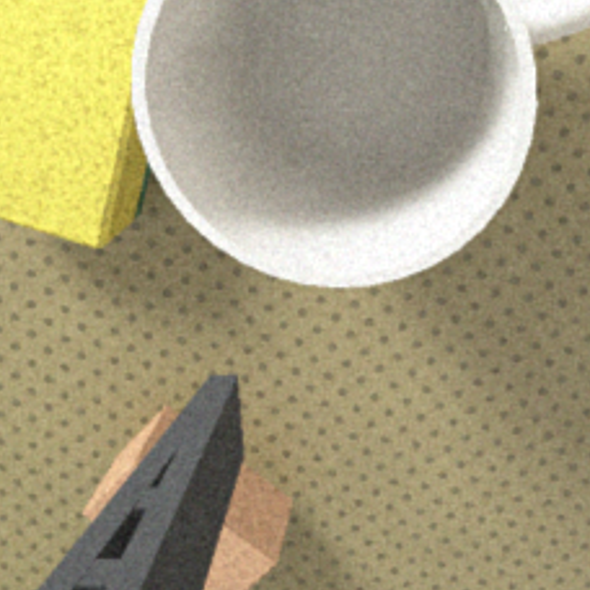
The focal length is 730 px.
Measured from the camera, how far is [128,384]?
12.26 inches

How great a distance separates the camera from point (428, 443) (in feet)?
0.988

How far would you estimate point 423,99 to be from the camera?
23.7 cm

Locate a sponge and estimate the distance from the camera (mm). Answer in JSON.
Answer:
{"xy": [45, 89], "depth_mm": 227}

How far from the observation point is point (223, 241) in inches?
6.90

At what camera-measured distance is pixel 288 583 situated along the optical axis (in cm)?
34.3

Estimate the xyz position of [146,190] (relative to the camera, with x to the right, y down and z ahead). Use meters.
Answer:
(-0.053, -0.039, 0.272)

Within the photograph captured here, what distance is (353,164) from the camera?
0.251 m

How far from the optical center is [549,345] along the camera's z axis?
0.273 m

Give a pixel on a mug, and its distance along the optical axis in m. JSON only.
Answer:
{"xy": [348, 81], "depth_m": 0.239}

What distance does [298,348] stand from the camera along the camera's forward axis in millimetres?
292
